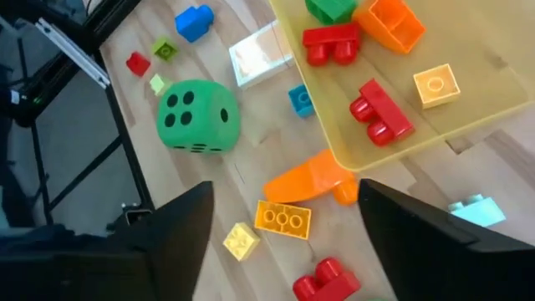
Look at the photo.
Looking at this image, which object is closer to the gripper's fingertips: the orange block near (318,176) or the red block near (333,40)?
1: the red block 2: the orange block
2
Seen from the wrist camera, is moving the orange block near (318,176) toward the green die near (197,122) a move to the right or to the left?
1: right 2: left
2
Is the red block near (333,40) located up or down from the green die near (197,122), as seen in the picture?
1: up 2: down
1
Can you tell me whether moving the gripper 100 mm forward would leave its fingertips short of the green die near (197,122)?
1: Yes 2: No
1
